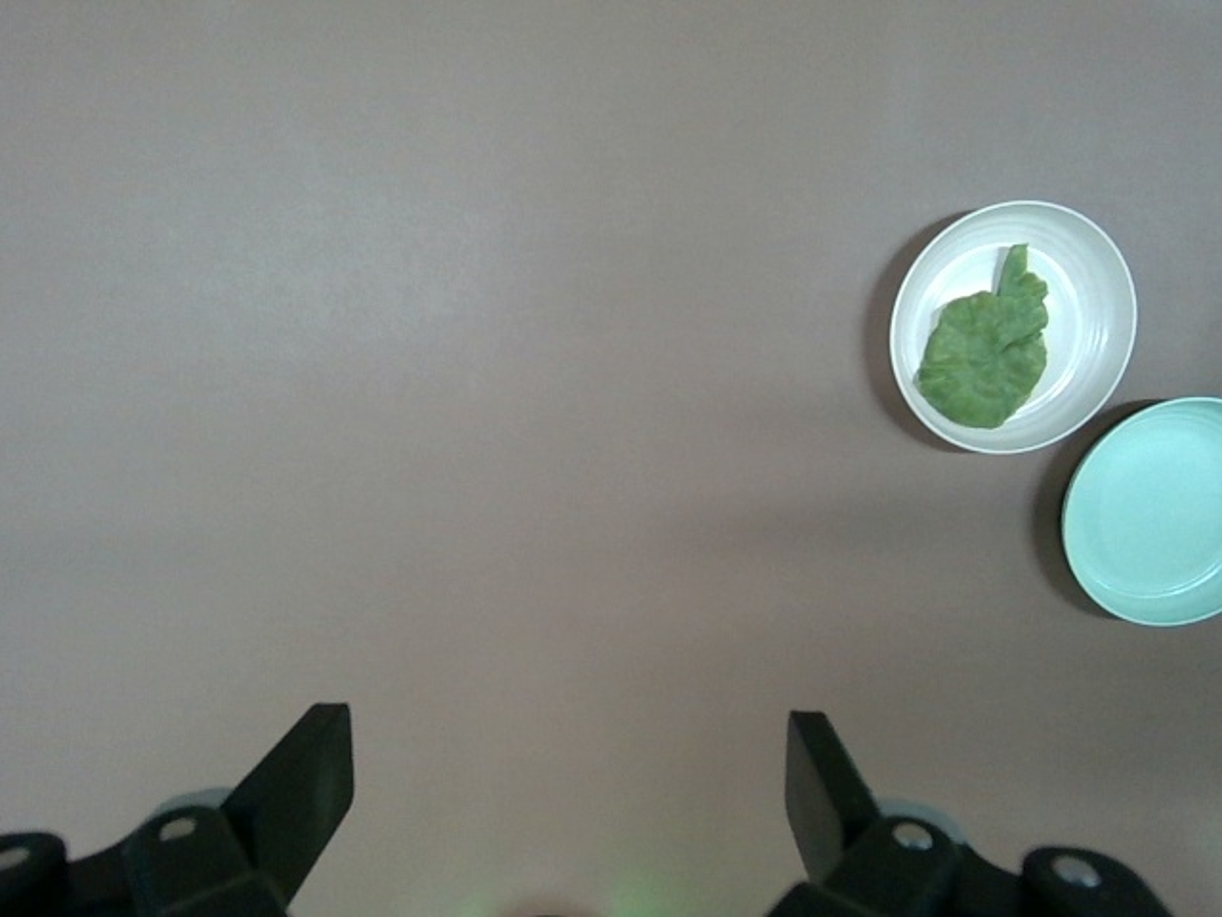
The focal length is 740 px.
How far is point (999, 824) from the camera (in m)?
0.689
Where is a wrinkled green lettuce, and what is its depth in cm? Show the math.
Position in the image: (986, 354)
Edges: (933, 406), (1045, 294)
Size in the image = √((1045 − 933)² + (406 − 294)²) = 158 px
Real size ≈ 12.3 cm
Distance = focal length × real size / size in the image = 740 × 12.3 / 158 = 57.6 cm
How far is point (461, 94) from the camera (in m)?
0.561
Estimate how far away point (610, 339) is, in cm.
59.8
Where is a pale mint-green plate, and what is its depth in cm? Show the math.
Position in the image: (1142, 501)
Edges: (1141, 411), (1141, 623)
Size in the image = 623 − 411 = 212 px
Real size ≈ 18.6 cm
Distance = focal length × real size / size in the image = 740 × 18.6 / 212 = 64.9 cm
